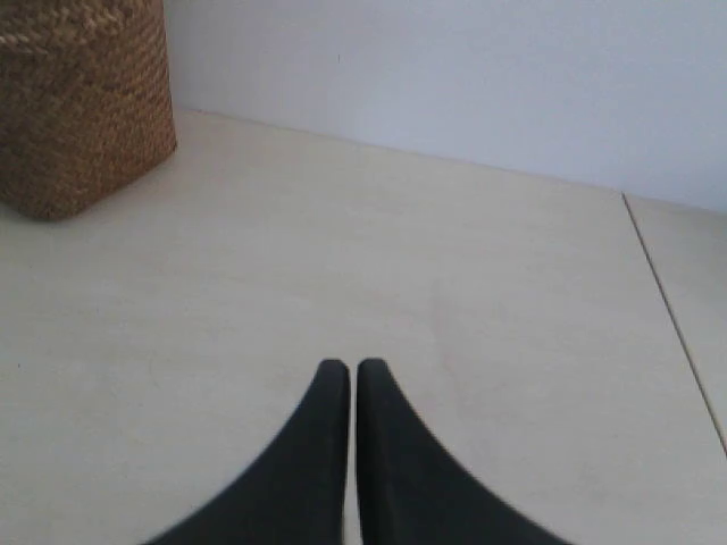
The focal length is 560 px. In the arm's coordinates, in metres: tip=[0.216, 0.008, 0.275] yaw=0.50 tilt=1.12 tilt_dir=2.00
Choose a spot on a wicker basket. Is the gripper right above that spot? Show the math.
Wicker basket: at (86, 124)
Where the gripper would land: below the picture
Gap right in the picture ≈ -0.195 m
Gap up in the picture ≈ 0.331 m
Picture right, in the arm's axes = (cos(yaw), sin(yaw)) = (cos(0.50), sin(0.50)) = (0.878, 0.479)
Picture up, in the arm's axes = (-sin(yaw), cos(yaw)) = (-0.479, 0.878)
Move = gap right × picture right + gap up × picture up = -0.195 × (0.878, 0.479) + 0.331 × (-0.479, 0.878) = (-0.330, 0.197) m
New position = tip + move = (0.216, 0.008) + (-0.330, 0.197) = (-0.114, 0.205) m
Length of the move = √((-0.330)² + 0.197²) = 0.384 m
Lined up (within 0.02 m)? 0.384 ≥ 0.02, so no
